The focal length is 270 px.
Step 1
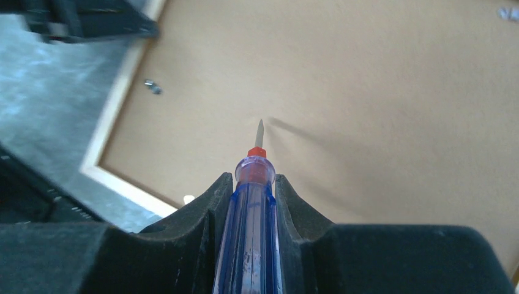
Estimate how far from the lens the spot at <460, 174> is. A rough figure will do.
10 inches.
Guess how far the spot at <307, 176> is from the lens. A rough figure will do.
11 inches.
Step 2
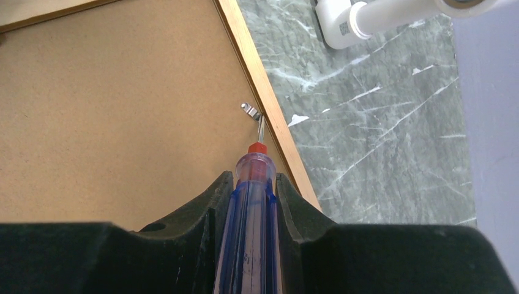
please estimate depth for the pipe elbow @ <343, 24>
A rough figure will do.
10 inches.
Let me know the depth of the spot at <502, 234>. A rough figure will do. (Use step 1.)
10 inches.
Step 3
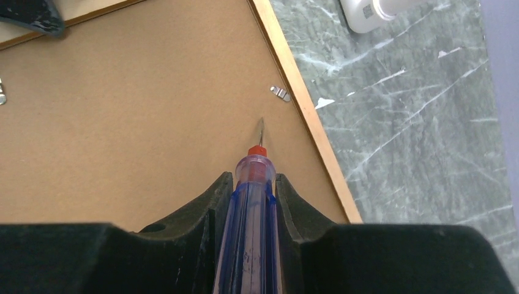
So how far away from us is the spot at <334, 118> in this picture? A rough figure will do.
12 inches.
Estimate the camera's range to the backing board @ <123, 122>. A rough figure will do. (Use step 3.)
8 inches.
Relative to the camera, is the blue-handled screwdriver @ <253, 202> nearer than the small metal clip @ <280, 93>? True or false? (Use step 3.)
True.
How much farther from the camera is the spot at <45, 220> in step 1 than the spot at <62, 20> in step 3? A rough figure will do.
5 inches.
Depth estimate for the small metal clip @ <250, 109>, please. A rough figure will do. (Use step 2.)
9 inches.
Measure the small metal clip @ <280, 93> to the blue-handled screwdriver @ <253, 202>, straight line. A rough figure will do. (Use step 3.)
6 inches.
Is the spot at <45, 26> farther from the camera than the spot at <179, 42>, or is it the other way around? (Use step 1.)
The spot at <179, 42>.
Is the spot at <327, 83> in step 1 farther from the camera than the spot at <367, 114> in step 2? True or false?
False.
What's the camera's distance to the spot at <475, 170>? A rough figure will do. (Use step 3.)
15 inches.
